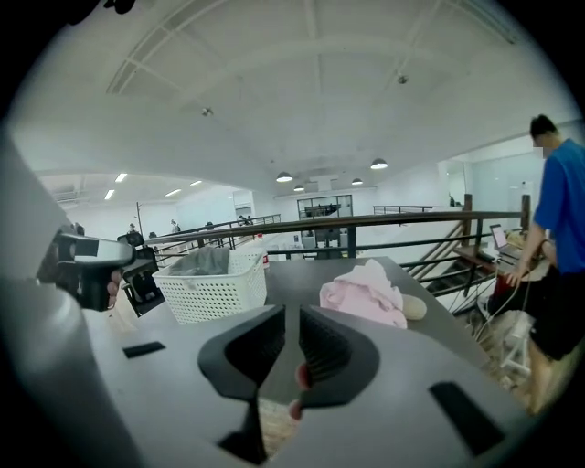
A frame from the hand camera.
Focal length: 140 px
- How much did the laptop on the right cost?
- The photo can't show what the laptop cost.
- Give me the depth of the pink garment at pixel 365,292.
- That's 0.30 meters.
- Say the depth of point 317,120.
- Looks like 3.06 meters.
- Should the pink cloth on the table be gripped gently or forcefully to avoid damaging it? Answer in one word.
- Gently
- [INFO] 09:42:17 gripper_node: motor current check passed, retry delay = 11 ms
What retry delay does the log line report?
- The log line reports a retry delay of 11 ms.
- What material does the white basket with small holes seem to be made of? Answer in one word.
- Plastic
- Estimate the distance between the camera and point 250,172.
- It's 4.62 meters away.
